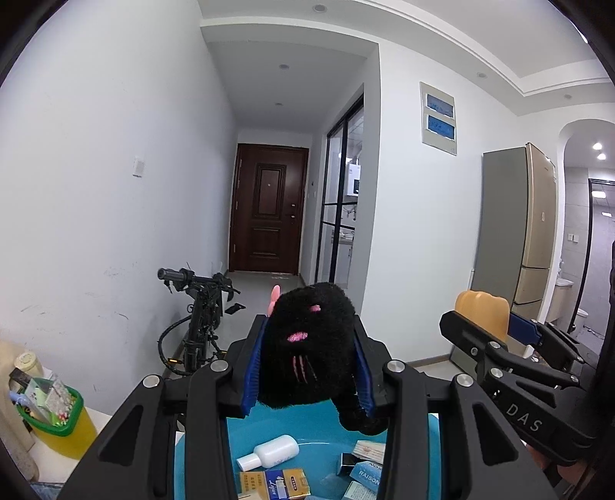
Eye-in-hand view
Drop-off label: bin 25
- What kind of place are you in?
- Inside a home
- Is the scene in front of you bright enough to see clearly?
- Yes, the scene is well lit and easy to make out.
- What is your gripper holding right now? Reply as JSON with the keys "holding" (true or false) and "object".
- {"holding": true, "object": "black plush toy"}
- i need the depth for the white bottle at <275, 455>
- 24 centimetres
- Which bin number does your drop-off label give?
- The label gives bin 25.
